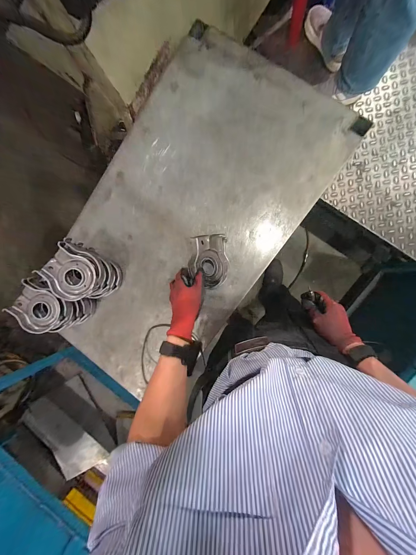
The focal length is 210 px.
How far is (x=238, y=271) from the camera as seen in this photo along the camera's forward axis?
52.8 cm

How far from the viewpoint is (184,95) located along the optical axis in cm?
52.3

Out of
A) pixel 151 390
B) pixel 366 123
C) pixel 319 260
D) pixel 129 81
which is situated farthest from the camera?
pixel 319 260

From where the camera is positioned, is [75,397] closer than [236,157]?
No

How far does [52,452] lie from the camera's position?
1.234 m

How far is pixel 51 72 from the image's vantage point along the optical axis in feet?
3.504

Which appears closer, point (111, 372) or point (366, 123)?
point (366, 123)

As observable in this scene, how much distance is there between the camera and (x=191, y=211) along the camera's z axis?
541 millimetres

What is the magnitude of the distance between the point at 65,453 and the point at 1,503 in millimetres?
745

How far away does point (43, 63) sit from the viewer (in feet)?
3.276

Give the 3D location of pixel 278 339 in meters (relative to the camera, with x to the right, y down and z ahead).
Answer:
(0.141, 0.123, 0.414)

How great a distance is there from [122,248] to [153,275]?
0.376ft

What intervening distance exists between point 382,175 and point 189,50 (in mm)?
845

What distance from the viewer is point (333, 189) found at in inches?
35.07

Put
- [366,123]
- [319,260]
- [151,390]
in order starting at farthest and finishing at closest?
[319,260] → [366,123] → [151,390]

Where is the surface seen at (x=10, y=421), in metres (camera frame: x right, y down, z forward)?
(-1.408, 1.027, 1.484)

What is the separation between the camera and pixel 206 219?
53.9 cm

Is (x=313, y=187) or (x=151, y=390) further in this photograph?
(x=313, y=187)

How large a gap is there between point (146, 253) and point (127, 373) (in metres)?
0.343

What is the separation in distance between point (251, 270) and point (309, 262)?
860 mm

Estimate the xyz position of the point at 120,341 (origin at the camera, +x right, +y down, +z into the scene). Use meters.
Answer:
(-0.249, 0.181, 0.596)

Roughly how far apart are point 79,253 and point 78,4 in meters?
0.420

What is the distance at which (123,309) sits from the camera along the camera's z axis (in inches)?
23.14
